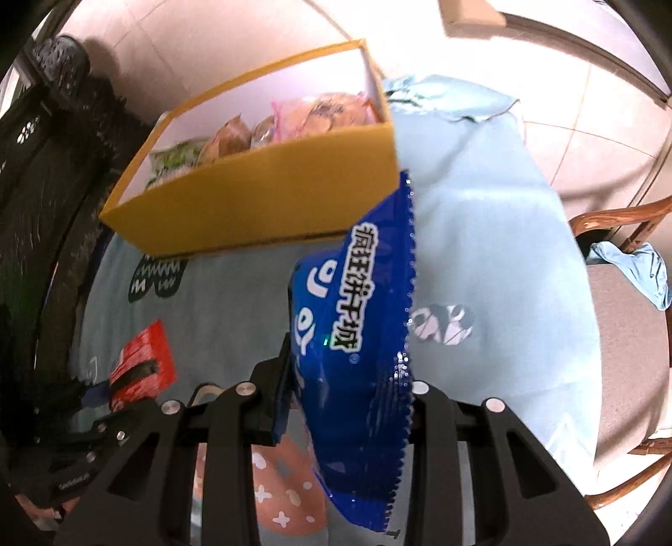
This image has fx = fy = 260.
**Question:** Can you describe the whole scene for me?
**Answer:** A black gripper holds a shiny blue snack packet above a surface covered with a blue-grey patterned cloth. An open yellow box with packaged snacks sits at the back, and a red packet lies to the left. Around it are a light tiled floor, dark carved furniture and a wooden chair.

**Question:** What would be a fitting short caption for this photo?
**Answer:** Gripper holding a snack packet

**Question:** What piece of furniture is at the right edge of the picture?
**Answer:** A wooden chair with a padded seat

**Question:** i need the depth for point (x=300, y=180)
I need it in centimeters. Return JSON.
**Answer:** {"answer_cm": 17.3}

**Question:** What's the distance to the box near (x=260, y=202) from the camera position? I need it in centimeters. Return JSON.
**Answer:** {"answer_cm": 19.5}

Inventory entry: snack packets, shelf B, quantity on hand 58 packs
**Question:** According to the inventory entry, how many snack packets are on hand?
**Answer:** There are 58 packs on hand.

